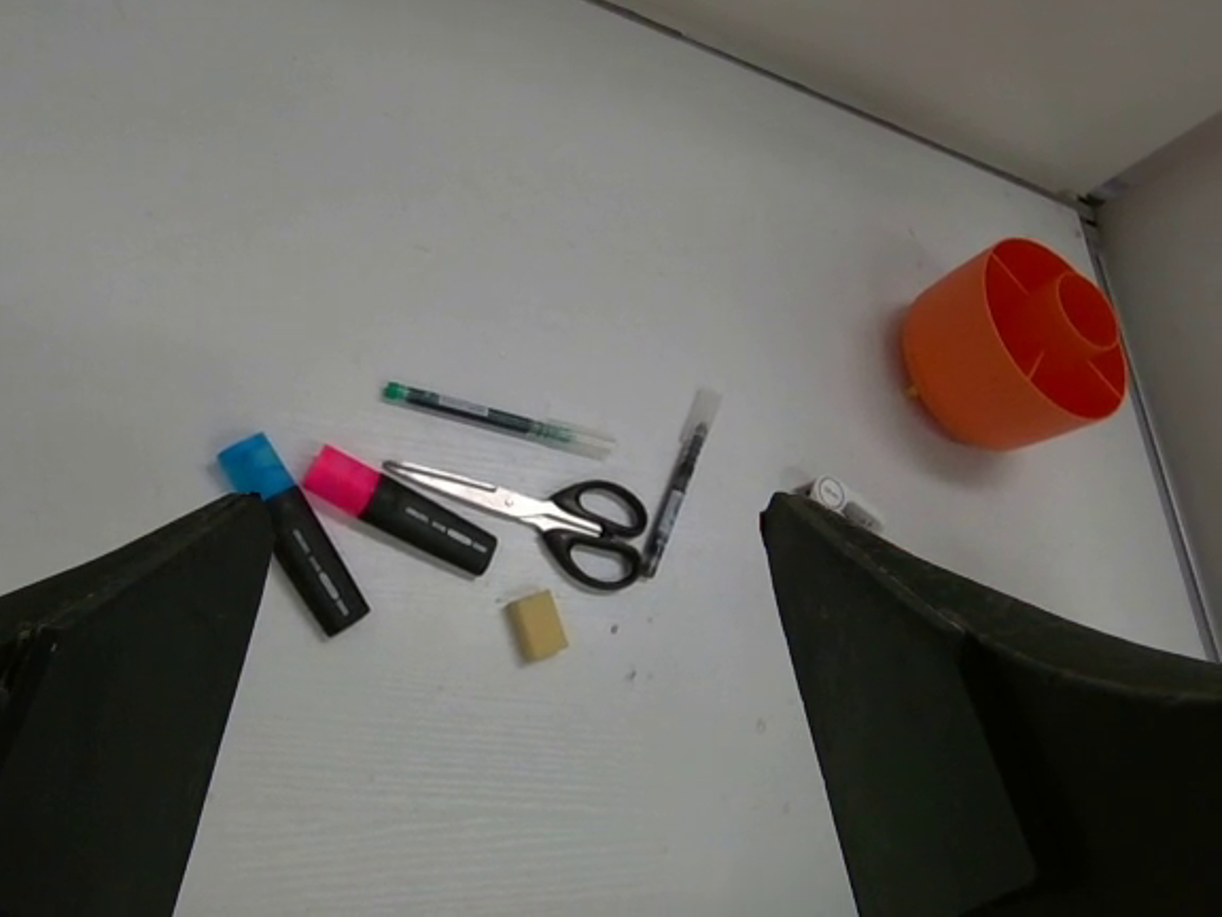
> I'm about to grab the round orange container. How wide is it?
14.6 cm, roughly.
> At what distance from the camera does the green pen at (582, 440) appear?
49.9 cm or so.
